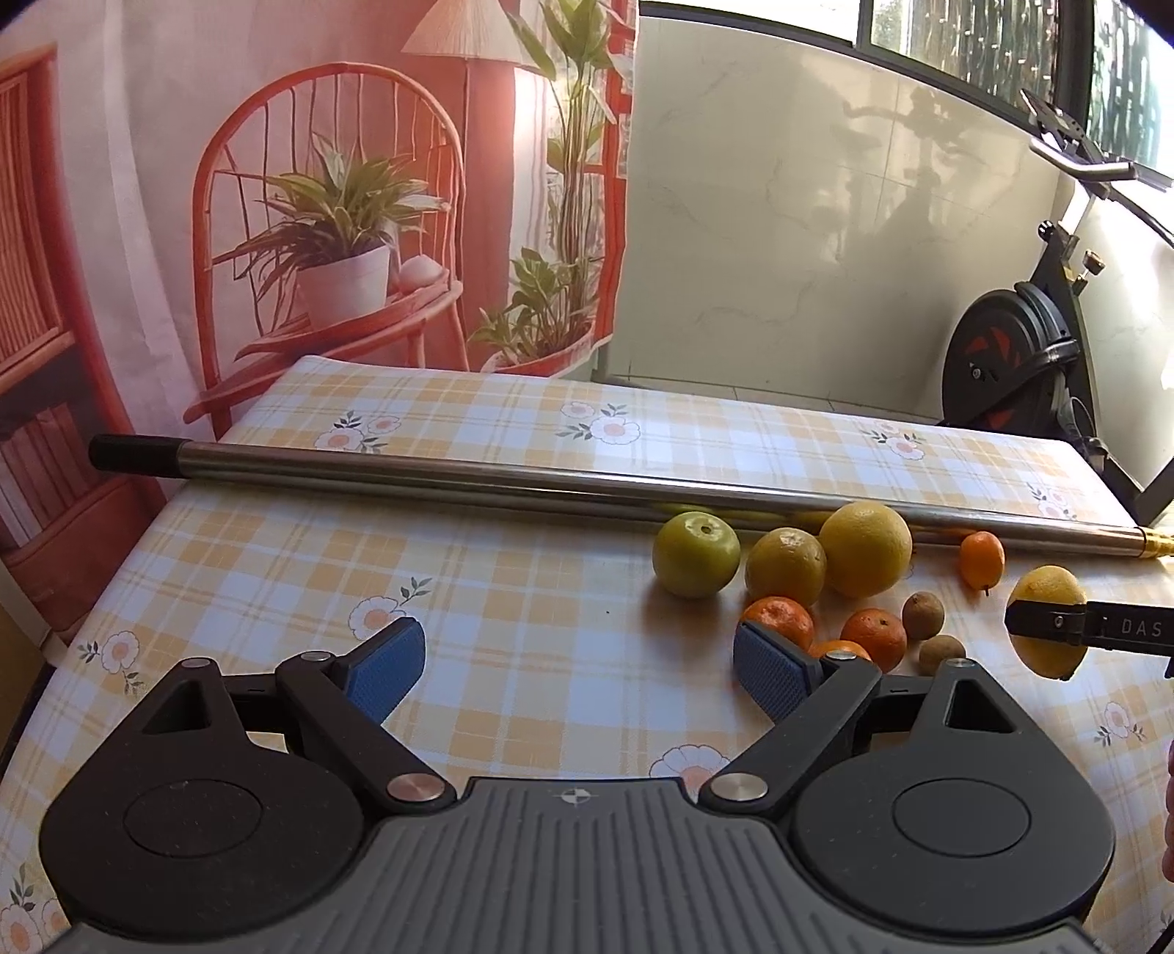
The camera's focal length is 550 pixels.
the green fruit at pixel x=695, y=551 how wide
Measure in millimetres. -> Maybe 46 millimetres.
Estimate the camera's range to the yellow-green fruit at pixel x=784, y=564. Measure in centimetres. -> Looks like 27.0 centimetres.
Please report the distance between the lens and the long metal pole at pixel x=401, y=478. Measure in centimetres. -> 33.1 centimetres from the camera.
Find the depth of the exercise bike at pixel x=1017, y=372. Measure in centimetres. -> 90.8 centimetres, roughly.
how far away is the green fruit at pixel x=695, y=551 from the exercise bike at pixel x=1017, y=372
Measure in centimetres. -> Somewhere around 116.7 centimetres.
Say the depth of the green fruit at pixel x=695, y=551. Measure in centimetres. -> I'd say 27.4 centimetres.
